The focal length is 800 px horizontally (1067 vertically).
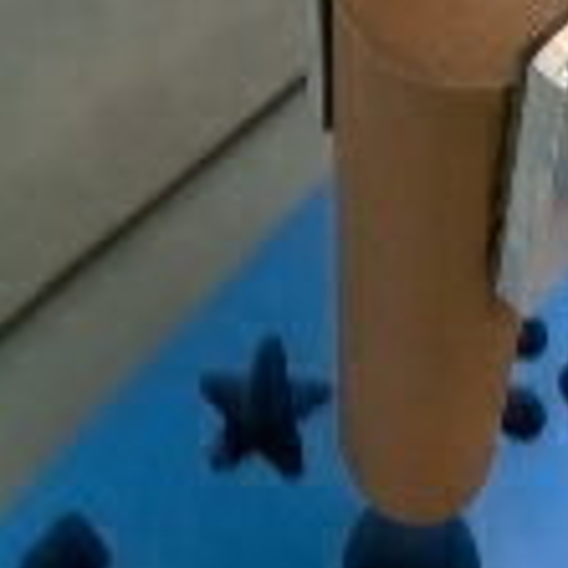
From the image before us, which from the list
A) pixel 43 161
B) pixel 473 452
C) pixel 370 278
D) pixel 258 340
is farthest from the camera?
pixel 43 161

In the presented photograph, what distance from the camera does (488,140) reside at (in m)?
0.122

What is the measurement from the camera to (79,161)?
0.390 m

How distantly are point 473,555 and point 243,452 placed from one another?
93mm

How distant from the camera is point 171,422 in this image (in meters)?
0.272

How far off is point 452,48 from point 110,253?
0.960 feet

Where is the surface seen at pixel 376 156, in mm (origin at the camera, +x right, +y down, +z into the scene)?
(15, -16, 132)

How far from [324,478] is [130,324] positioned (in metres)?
0.140

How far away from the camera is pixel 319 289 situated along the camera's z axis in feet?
0.976

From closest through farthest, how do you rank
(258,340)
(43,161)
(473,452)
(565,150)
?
(565,150)
(473,452)
(258,340)
(43,161)

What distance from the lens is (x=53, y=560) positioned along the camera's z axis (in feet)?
0.859

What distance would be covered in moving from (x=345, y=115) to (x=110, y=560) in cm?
15.7

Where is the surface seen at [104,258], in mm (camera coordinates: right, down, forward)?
(-83, -9, 390)

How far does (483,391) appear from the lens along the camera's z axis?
164 mm

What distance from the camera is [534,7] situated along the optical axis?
124 mm

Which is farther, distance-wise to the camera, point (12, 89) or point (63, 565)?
point (12, 89)

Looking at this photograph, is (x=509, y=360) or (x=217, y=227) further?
(x=217, y=227)

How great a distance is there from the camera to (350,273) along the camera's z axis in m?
0.156

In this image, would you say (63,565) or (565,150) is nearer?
(565,150)

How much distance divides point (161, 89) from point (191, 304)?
89 mm

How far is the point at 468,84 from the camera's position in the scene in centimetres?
11.6

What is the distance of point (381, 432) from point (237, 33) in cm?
28.6

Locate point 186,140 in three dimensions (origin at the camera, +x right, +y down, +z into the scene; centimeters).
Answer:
(-4.8, -5.4, 41.8)
